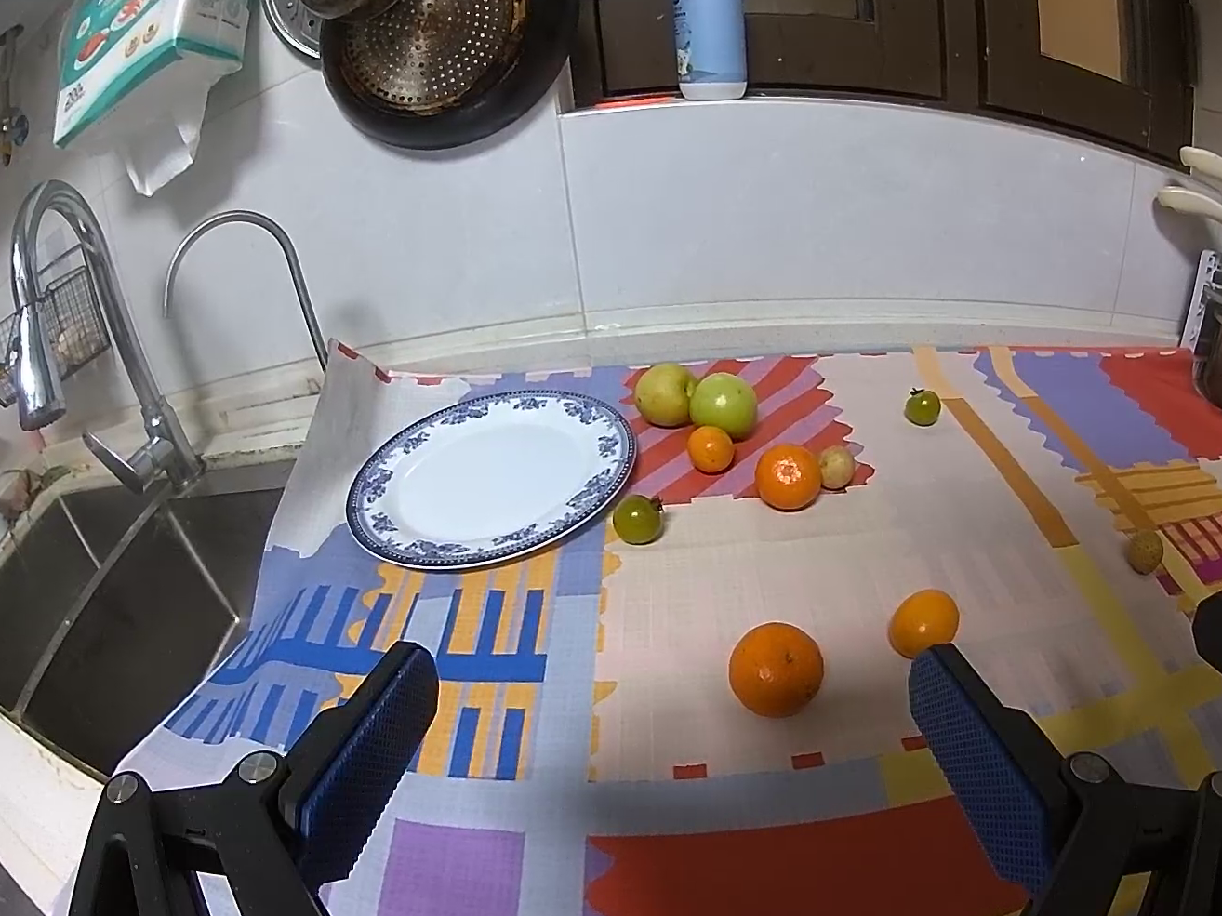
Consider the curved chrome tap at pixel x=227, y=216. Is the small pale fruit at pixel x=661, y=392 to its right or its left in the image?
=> right
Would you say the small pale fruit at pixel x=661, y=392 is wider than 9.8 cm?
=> no
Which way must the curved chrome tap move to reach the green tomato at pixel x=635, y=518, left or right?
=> right
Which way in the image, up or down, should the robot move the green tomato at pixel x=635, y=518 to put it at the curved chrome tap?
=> up
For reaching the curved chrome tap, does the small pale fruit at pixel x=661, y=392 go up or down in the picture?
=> up
